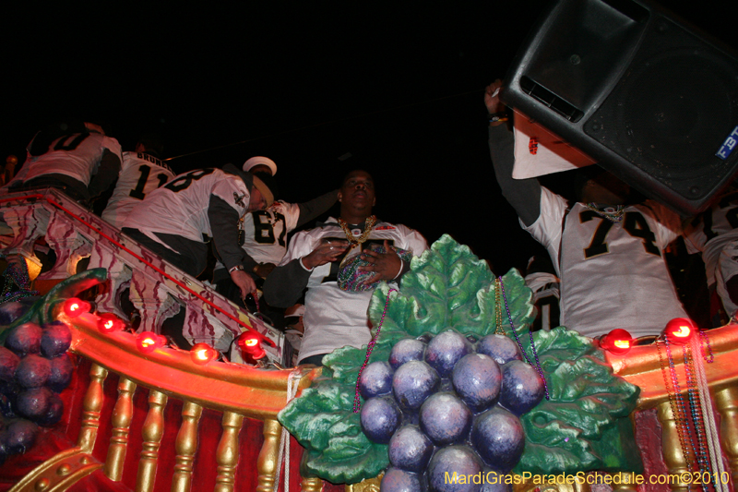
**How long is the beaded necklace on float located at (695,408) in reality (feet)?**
~1.7 feet

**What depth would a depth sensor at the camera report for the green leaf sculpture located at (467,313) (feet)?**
~8.0 feet

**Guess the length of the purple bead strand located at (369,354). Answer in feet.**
~1.5 feet

